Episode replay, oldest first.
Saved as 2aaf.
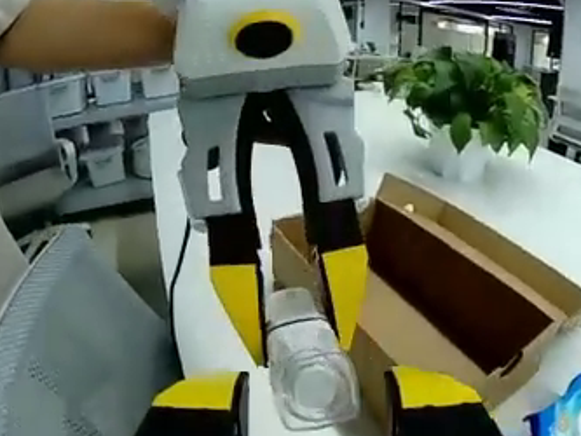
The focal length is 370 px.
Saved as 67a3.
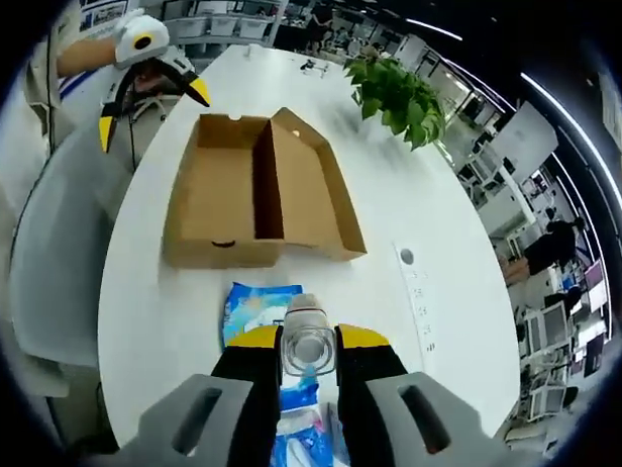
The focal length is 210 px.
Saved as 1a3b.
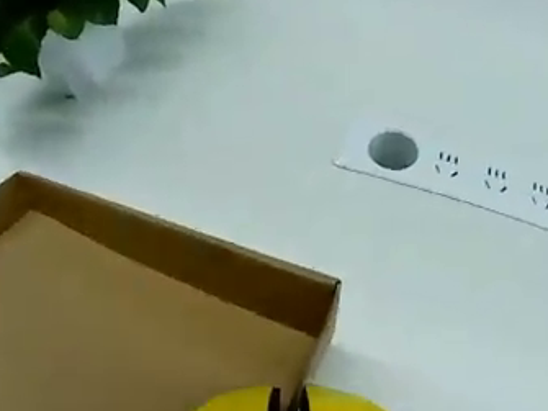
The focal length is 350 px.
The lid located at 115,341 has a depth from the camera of 0.165 meters.
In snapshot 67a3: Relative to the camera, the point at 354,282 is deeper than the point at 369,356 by 0.294 meters.
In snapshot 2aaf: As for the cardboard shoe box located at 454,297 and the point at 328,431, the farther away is the cardboard shoe box located at 454,297.
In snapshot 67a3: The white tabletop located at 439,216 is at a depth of 0.579 meters.
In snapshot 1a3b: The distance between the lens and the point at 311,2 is 0.459 meters.
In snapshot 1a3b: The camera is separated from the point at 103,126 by 0.381 meters.
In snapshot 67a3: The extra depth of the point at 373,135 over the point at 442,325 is 0.264 meters.
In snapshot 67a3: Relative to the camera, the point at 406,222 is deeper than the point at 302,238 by 0.206 meters.
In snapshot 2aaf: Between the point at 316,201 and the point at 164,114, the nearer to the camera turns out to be the point at 316,201.
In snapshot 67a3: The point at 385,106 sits 0.506 meters from the camera.
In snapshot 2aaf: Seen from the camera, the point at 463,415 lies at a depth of 0.071 meters.
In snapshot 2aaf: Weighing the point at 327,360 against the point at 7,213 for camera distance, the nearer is the point at 327,360.
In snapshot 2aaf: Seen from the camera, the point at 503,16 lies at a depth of 4.685 meters.
